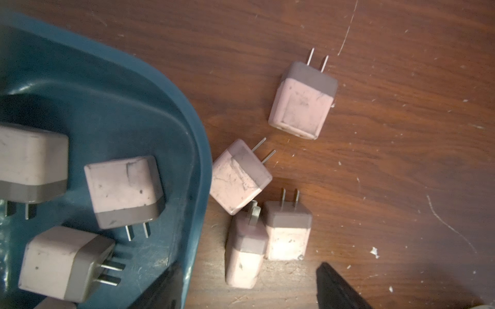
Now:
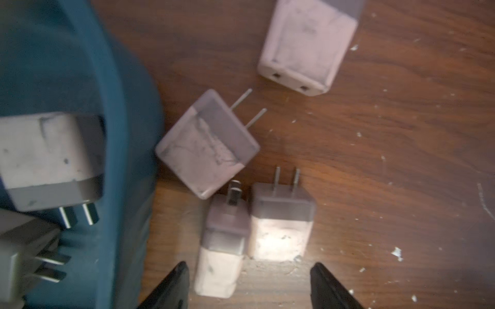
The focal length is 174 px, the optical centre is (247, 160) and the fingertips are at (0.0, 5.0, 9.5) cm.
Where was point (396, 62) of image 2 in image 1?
[361, 114]
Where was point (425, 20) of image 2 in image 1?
[377, 87]
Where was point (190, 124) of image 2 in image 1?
[227, 163]
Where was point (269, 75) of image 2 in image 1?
[277, 127]
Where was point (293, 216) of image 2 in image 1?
[296, 224]
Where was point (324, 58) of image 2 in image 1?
[314, 120]
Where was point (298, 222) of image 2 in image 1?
[300, 229]
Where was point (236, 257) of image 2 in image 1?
[259, 256]
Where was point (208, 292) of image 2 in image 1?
[238, 284]
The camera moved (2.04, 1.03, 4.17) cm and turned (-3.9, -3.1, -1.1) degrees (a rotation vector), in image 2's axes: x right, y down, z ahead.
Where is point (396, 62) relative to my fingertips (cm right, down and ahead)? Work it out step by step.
In image 1: (361, 114)
Lens distortion: small
With the camera's turn undone = (361, 114) rotated by (3.9, 3.1, 1.1) degrees = (379, 101)
Parallax in y = 101 - 62 = 39 px
Pixels from centre = 101 - 160 = -59 px
Depth = (focal length * move down - pixels from centre * move ahead) / parallax = (174 * 1.03 - (-59) * 4.17) / 39 = (179.22 - (-246.03)) / 39 = 425.25 / 39 = 10.9 cm
Right of the camera ~ 9.4 cm
Down from the camera ~ -5.9 cm
From the fingertips = (right, down, depth) - fingertips = (9.4, -5.9, 10.9) - (0.0, 5.0, 9.5) = (9.4, -10.9, 1.4) cm
If I closed now, would that point be between the fingertips? no
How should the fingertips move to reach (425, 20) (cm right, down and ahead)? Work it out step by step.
In image 1: (377, 87)
Lens distortion: small
With the camera's turn undone = (377, 87) rotated by (3.9, 3.1, 1.1) degrees = (399, 72)
Parallax in y = 72 - 20 = 52 px
Pixels from centre = 72 - 160 = -88 px
Depth = (focal length * move down - pixels from centre * move ahead) / parallax = (174 * 1.03 - (-88) * 4.17) / 52 = (179.22 - (-366.96)) / 52 = 546.18 / 52 = 10.5 cm
Right of the camera ~ 10.8 cm
Down from the camera ~ -8.0 cm
From the fingertips = (right, down, depth) - fingertips = (10.8, -8.0, 10.5) - (0.0, 5.0, 9.5) = (10.8, -13.0, 1.0) cm
If I closed now, would that point be between the fingertips? no
